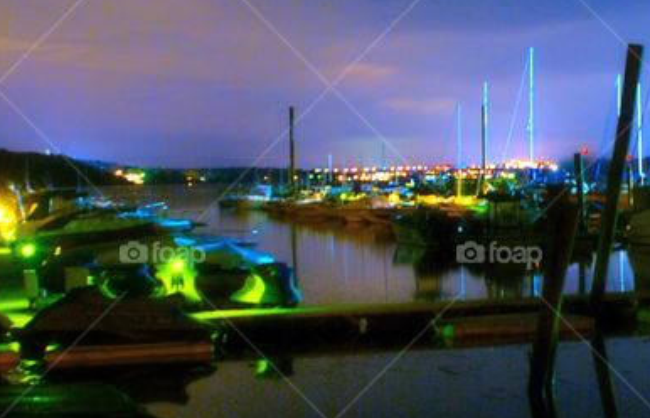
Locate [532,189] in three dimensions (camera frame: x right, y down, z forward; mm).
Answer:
(8721, -825, 51856)

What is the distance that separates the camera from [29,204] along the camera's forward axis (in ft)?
177

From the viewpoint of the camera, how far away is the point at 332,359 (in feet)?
55.3

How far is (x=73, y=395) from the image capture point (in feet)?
34.2

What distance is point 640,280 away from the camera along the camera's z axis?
29.7 metres

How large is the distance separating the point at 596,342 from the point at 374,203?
4689cm

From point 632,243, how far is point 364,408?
2296 cm

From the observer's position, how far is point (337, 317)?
718 inches

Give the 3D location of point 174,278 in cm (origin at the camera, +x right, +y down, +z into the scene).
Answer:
(-249, 118, 2121)

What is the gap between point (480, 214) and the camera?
39792 millimetres

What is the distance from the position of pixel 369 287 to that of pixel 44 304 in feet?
35.5

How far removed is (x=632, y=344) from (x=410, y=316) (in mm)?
3309

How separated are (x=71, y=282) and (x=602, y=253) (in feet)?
31.4

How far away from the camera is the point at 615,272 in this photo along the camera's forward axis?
3227 cm

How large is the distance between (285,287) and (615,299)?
224 inches

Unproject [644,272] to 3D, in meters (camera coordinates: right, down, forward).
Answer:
(8.28, 1.63, 31.72)

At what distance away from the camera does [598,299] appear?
17.4 meters

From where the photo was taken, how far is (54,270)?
910 inches
